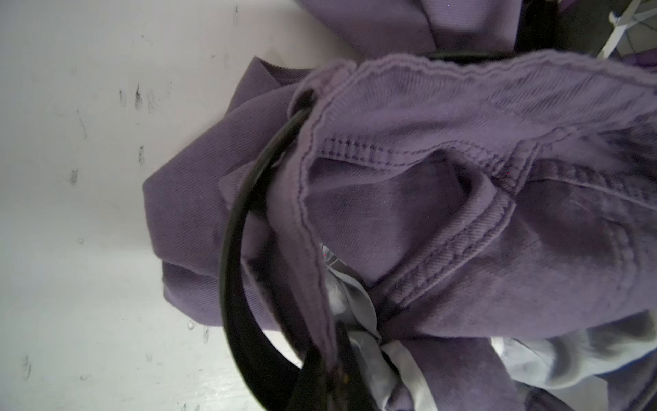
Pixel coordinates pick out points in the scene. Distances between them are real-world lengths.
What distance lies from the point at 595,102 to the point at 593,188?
3.6 centimetres

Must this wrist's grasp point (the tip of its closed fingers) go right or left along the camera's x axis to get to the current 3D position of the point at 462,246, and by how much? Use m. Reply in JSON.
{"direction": "right", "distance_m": 0.059}

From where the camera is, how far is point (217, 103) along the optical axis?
0.542ft

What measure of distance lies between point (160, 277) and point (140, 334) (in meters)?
0.03

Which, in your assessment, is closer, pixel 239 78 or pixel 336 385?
pixel 336 385

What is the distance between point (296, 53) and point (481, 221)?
165 mm

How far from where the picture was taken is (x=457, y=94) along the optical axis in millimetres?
89

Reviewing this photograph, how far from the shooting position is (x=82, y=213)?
0.15 meters

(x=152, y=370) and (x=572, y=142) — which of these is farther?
(x=152, y=370)

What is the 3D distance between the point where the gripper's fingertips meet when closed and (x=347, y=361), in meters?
0.03

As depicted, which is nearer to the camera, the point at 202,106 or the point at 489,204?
the point at 489,204

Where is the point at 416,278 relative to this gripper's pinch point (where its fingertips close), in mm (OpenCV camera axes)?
(40, -18, 9)

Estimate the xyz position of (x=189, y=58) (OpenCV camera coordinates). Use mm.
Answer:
(-98, -95, 164)

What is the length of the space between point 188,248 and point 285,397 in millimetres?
81

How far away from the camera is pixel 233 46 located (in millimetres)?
170

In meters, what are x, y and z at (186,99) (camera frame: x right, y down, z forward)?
(-0.099, -0.067, 0.162)

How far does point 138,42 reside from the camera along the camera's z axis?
0.521 ft

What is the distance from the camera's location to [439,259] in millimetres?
103

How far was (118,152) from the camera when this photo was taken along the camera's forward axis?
0.498ft

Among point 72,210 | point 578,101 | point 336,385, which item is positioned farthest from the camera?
point 72,210

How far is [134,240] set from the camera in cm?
15.0

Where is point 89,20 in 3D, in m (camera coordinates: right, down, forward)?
(-0.160, -0.114, 0.155)

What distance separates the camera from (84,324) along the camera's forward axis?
0.14 meters

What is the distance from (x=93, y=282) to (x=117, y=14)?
0.17 metres

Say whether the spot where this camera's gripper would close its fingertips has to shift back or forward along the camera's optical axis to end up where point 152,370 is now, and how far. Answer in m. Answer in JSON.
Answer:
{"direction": "forward", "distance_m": 0.051}

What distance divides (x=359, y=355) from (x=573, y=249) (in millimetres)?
100

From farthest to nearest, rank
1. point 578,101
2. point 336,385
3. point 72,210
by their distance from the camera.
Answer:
point 72,210 > point 578,101 > point 336,385
